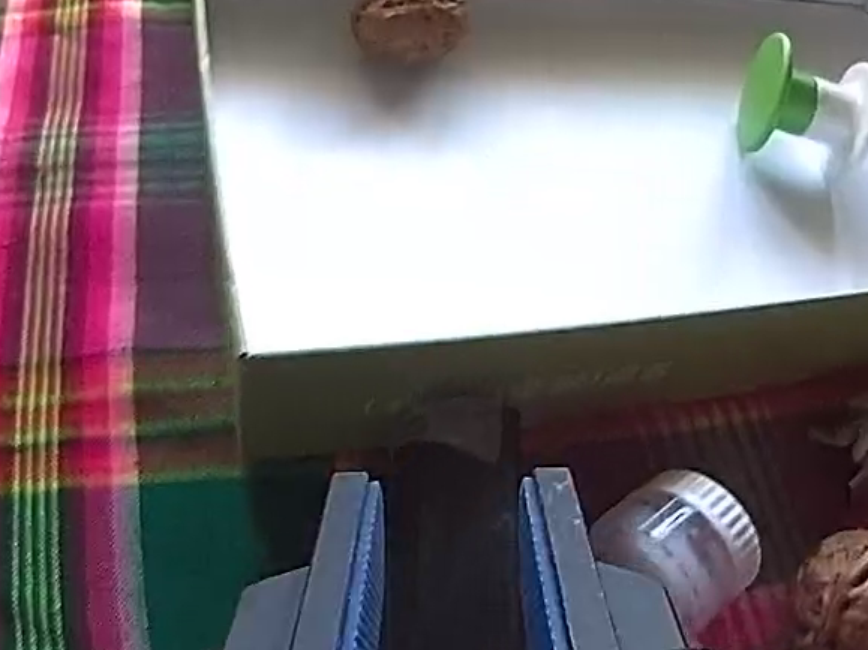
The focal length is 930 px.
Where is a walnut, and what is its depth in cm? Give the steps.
Location: (408, 18)
Endpoints: (353, 17), (468, 17)
Apparent size = 468 - 353 = 115 px
Physical size ≈ 2.9 cm
Depth = focal length × physical size / apparent size = 930 × 2.9 / 115 = 23.5 cm
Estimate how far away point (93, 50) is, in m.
0.22
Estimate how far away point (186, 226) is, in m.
0.19
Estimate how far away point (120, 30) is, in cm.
22.9
